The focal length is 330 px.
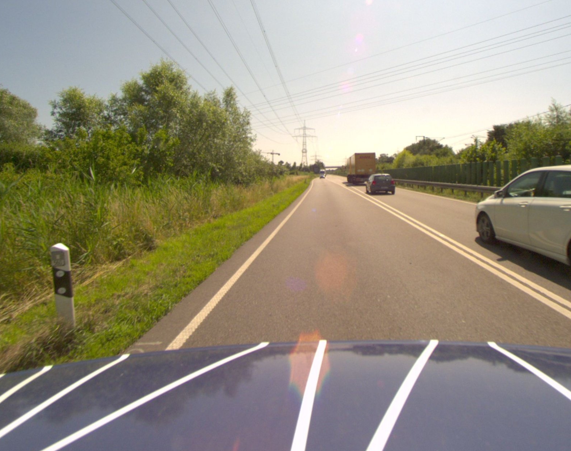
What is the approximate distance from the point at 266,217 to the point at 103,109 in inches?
433

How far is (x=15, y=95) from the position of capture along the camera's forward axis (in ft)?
115

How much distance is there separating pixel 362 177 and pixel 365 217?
27514mm

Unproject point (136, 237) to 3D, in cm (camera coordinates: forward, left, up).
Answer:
(746, 307, -20)

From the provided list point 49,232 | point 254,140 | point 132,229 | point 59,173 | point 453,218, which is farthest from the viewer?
point 254,140

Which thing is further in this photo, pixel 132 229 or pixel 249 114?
pixel 249 114

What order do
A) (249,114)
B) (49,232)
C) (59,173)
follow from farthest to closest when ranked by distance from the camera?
(249,114)
(59,173)
(49,232)

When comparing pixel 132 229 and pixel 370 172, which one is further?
pixel 370 172

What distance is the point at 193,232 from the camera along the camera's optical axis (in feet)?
33.2

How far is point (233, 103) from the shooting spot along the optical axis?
23.0 meters

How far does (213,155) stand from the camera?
65.7 feet

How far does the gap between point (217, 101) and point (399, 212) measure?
17.6 metres

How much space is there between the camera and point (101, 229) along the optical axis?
6325 millimetres

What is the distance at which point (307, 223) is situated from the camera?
11.3 metres

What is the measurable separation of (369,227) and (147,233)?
597 centimetres

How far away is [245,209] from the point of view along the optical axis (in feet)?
52.3

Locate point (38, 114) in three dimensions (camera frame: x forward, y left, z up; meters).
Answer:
(38.53, 27.09, 12.50)

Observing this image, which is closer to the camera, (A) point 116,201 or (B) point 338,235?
(A) point 116,201

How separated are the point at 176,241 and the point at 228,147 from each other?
1505 cm

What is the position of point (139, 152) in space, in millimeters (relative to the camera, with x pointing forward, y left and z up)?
(13900, 5865, 3028)

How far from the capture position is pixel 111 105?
16812mm

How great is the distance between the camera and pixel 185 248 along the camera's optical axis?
799cm

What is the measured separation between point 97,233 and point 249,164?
1822 centimetres
